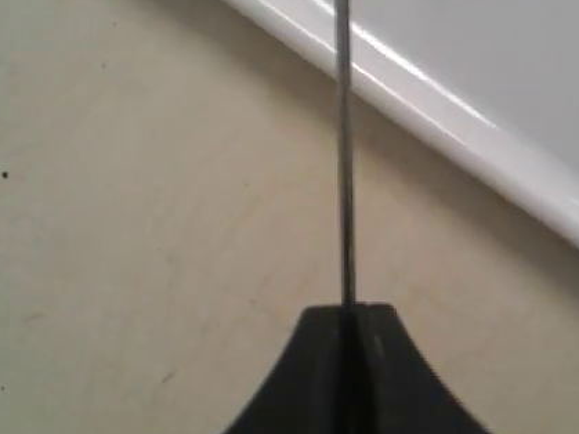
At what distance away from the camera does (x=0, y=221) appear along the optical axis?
8.36 inches

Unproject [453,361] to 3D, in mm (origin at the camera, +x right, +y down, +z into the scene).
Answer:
(53, 47, 221)

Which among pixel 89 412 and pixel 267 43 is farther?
pixel 89 412

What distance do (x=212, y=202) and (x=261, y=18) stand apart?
2.26 inches

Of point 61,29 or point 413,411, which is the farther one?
point 61,29

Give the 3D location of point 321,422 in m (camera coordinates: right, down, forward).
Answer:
(0.004, 0.024, 0.081)

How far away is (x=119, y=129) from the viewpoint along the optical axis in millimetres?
207

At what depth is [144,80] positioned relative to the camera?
20.4 cm

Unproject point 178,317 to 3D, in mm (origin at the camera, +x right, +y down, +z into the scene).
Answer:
(-34, 31, 218)

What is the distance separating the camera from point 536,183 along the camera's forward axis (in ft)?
0.67

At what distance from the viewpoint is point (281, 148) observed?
0.21m

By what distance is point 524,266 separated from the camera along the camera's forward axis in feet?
0.71

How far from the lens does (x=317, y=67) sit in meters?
0.20

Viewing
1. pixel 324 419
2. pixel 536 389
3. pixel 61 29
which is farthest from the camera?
pixel 536 389

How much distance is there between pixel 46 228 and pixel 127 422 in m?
0.07

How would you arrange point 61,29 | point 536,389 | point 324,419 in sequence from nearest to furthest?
point 324,419 < point 61,29 < point 536,389

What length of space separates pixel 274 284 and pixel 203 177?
40 millimetres

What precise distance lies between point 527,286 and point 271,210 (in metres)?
0.09

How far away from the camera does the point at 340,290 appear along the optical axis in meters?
0.22

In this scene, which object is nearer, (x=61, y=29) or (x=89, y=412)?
(x=61, y=29)

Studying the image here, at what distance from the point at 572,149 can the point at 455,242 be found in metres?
0.05

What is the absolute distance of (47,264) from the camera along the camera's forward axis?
215 mm
